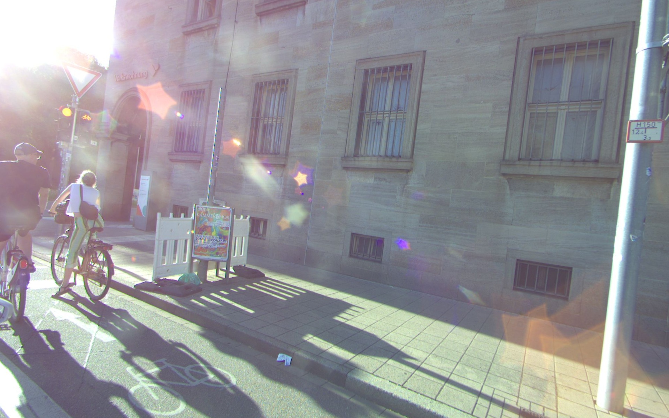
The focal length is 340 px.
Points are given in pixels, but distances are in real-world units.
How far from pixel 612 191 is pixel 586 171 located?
0.47 m

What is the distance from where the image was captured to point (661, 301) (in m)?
5.06

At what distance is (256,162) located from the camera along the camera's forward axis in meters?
9.26

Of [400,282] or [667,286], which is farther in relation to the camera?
[400,282]

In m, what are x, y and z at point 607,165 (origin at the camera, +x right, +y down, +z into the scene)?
(4.24, -0.79, 5.36)

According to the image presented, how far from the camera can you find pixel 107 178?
44.7ft

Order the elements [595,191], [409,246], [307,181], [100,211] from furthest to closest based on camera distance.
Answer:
[307,181] > [409,246] > [595,191] > [100,211]

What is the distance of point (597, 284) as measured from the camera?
5.46 metres

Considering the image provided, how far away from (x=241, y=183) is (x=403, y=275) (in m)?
5.22

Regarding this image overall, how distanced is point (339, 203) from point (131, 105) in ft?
34.9

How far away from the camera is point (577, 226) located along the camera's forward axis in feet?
18.5

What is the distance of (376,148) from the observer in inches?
312

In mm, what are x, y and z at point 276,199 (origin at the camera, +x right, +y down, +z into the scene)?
(-1555, -466, 8947)

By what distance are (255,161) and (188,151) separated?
3443 millimetres

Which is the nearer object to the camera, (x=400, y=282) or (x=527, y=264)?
(x=527, y=264)

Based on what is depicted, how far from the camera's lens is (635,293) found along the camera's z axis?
9.97 feet

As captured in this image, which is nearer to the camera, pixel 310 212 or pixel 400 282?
pixel 400 282

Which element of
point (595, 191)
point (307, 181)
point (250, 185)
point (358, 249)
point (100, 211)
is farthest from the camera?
point (250, 185)

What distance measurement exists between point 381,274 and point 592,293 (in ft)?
11.9

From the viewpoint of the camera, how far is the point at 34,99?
3432 centimetres

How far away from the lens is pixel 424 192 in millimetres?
6967

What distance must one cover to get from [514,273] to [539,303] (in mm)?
589

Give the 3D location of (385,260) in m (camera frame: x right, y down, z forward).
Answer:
(1.06, 0.86, 7.32)
